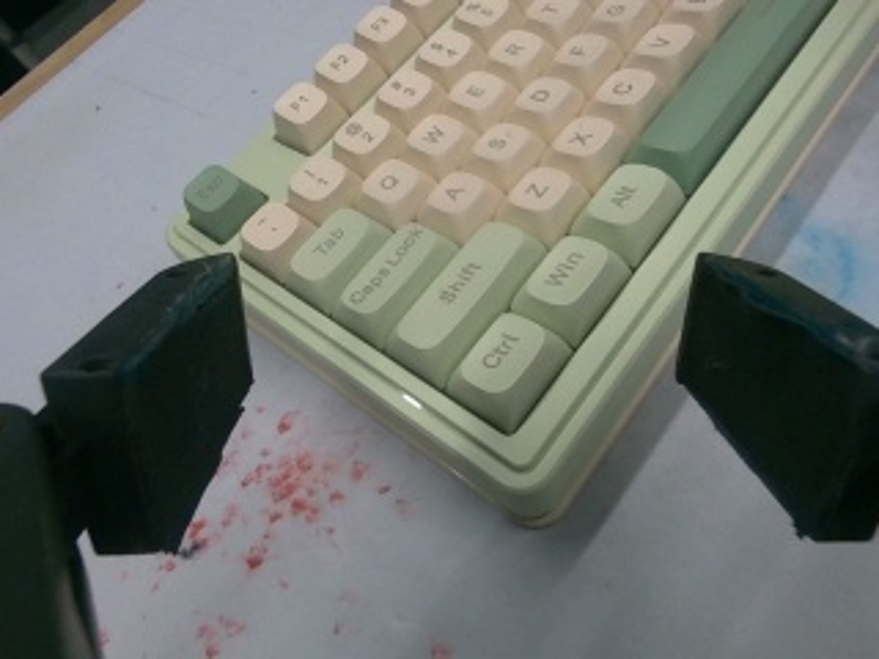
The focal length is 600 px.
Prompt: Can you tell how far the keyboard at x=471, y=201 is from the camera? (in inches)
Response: 5.7 in.

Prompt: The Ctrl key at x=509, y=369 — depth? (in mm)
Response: 120 mm.

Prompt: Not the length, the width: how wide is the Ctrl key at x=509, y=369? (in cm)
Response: 1.7 cm.

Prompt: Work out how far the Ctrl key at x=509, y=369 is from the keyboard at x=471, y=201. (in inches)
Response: 1.9 in.

